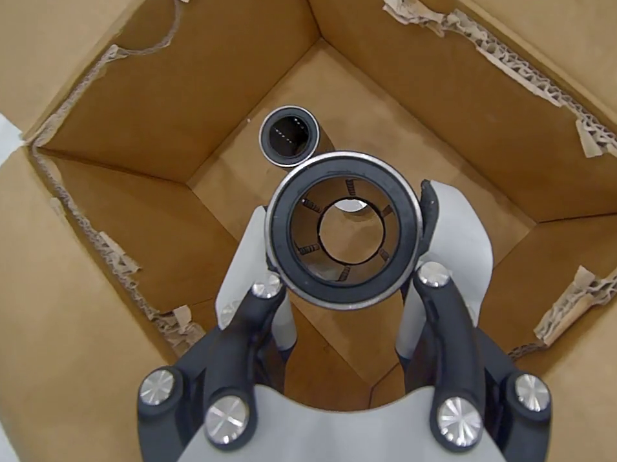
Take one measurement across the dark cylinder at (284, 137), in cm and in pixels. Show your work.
True size ≈ 5.1 cm
Opposite edges: (262, 152), (315, 118)
Apparent size = √((315 − 262)² + (152 − 118)²) = 63 px
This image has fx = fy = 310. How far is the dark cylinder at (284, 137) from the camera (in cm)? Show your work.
Depth = focal length × true size ÷ apparent size = 310 × 5.1 ÷ 63 = 25.1 cm
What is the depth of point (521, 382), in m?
0.070
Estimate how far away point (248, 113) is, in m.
0.329
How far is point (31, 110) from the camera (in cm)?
18.3
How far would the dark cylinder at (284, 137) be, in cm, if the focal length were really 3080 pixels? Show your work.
Depth = focal length × true size ÷ apparent size = 3080 × 5.1 ÷ 63 = 249.3 cm
